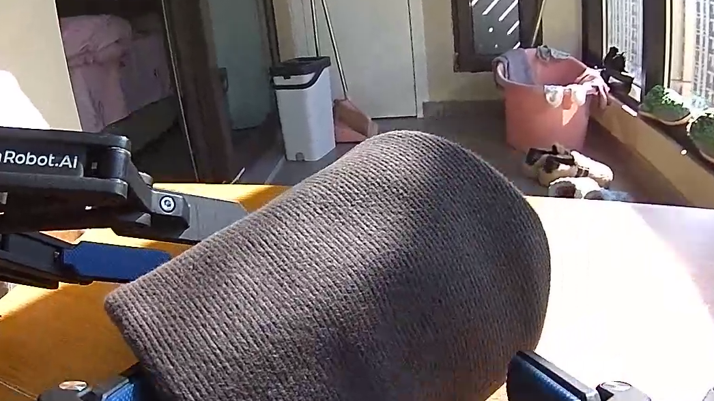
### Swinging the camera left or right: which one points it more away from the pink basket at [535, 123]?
left

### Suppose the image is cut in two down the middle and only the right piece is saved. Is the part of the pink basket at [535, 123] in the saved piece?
yes

